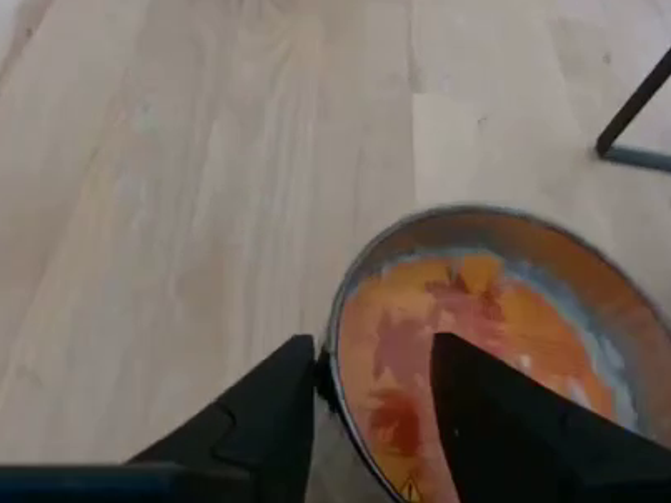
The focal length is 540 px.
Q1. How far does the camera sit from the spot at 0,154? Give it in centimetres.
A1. 21.1 centimetres.

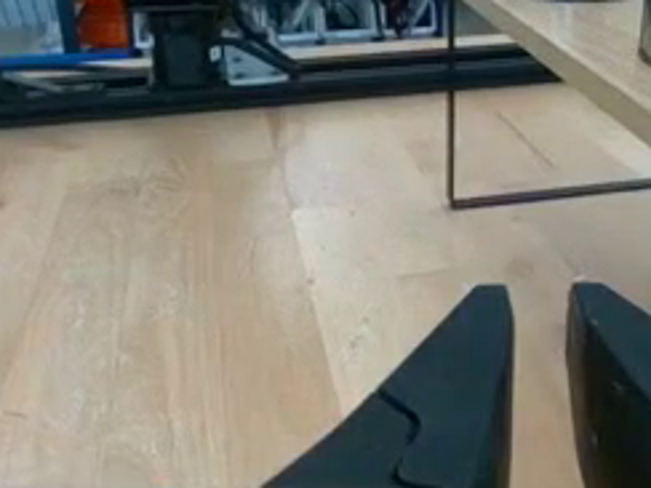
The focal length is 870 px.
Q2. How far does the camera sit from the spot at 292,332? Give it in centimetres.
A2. 43.0 centimetres.

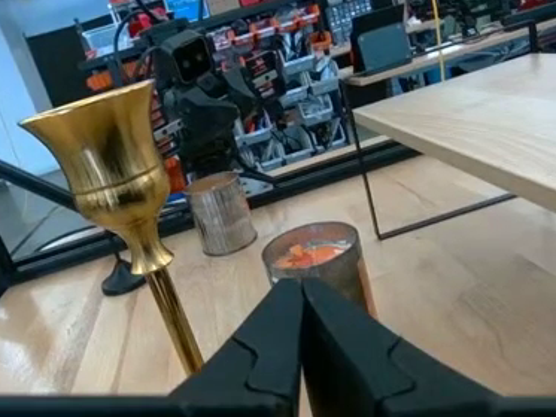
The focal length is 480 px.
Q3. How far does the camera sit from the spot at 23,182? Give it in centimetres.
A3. 68.0 centimetres.

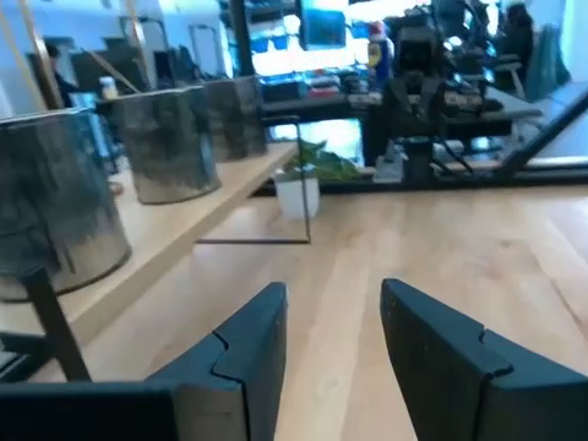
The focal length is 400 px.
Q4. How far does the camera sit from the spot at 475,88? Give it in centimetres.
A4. 51.7 centimetres.

